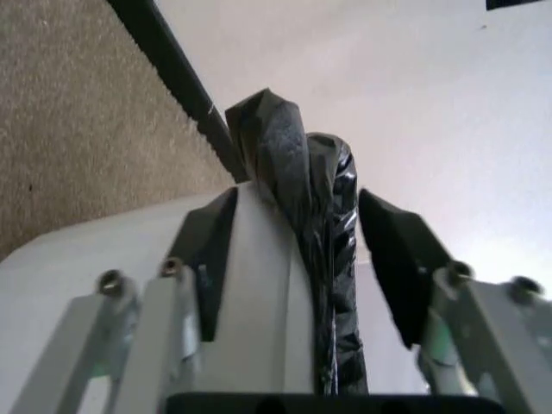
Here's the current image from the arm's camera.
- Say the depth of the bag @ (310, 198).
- 12.5 centimeters
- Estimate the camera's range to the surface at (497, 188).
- 59.6 centimeters
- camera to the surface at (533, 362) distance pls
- 6.3 centimeters
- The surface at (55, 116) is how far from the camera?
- 28.5 centimeters
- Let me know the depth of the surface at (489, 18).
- 33.2 centimeters
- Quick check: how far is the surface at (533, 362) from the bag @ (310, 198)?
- 8.0 centimeters
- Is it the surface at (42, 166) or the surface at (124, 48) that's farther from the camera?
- the surface at (124, 48)
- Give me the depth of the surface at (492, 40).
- 35.3 centimeters
